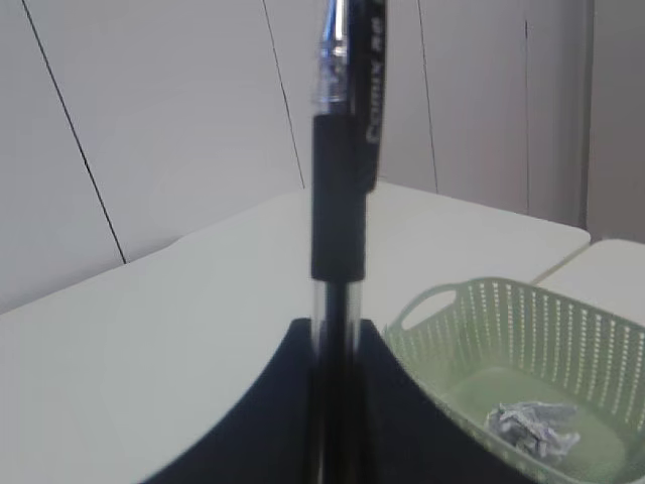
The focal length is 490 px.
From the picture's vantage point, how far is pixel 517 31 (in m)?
1.307

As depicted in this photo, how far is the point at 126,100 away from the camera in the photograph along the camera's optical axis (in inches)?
32.09

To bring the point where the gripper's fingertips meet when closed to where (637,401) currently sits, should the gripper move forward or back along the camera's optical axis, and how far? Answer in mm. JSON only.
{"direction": "forward", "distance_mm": 257}

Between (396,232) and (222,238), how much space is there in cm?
32.0

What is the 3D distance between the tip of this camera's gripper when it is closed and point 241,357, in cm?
47.6

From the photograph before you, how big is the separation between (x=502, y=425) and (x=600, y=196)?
150.0cm

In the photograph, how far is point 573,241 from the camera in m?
0.663

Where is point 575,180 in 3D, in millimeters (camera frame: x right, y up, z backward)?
(841, 148, -1662)

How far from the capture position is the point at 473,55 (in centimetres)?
123.2

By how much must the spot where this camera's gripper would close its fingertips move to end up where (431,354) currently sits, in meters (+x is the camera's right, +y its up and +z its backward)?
(0.096, -0.085, -0.330)

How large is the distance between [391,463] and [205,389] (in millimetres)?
508

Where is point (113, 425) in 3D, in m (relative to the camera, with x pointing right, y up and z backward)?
(-0.214, -0.204, -0.512)

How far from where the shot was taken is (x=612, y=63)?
1.428 meters

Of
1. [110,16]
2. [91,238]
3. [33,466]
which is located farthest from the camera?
[91,238]

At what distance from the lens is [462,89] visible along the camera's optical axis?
1241mm

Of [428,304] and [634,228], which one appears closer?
[428,304]

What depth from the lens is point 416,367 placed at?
1.454ft

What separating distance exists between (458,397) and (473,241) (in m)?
0.305

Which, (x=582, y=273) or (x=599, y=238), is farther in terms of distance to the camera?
(x=599, y=238)

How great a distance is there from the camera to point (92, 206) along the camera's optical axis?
0.830m

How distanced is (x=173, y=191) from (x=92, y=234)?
0.153m

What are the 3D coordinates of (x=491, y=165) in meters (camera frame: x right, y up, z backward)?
(0.469, 0.166, -1.386)

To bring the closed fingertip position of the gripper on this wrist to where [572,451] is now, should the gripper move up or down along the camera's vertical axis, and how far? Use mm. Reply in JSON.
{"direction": "down", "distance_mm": 140}

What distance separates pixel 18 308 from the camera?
803 millimetres

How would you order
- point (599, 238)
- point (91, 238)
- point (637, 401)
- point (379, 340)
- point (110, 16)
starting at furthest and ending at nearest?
point (599, 238) → point (91, 238) → point (110, 16) → point (637, 401) → point (379, 340)

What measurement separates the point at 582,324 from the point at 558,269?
22.8cm

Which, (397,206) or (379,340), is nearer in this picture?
(379,340)
